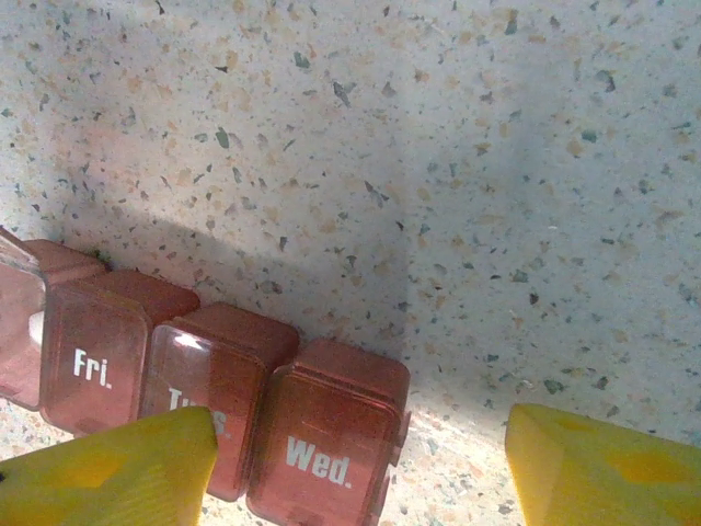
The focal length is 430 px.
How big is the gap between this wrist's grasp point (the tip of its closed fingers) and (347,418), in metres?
0.01

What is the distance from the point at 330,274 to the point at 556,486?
0.06m

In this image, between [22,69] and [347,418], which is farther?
[22,69]

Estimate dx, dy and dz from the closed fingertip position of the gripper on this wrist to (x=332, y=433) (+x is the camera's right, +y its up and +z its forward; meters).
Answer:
(-0.005, 0.002, -0.008)

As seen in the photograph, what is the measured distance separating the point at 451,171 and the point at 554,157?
21mm

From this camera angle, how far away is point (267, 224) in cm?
10.6

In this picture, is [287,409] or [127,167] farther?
[127,167]

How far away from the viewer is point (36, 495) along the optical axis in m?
0.06

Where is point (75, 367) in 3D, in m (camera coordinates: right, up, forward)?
(-0.066, -0.024, 0.101)

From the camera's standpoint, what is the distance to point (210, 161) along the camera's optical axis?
4.21 inches

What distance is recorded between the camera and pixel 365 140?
0.10 meters

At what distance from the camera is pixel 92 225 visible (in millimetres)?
119

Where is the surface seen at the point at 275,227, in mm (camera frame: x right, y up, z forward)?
(-19, 10, 106)

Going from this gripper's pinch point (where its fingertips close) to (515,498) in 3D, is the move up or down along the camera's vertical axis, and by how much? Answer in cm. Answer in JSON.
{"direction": "down", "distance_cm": 2.2}

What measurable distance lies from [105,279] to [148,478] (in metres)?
0.06

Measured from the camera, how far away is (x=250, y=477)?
9.3 centimetres

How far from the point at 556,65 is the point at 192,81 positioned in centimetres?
8.3

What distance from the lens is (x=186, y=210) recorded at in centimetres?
11.1

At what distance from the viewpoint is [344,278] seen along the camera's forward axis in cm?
10.4

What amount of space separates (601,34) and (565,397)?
7.6cm

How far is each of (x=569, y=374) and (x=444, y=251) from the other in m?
0.04

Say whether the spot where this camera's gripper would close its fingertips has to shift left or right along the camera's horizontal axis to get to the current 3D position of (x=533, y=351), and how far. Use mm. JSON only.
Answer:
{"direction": "right", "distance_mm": 40}

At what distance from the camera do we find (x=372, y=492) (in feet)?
0.28

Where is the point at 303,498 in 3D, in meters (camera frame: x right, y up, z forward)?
(-0.010, -0.049, 0.090)

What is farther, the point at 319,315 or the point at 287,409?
the point at 319,315
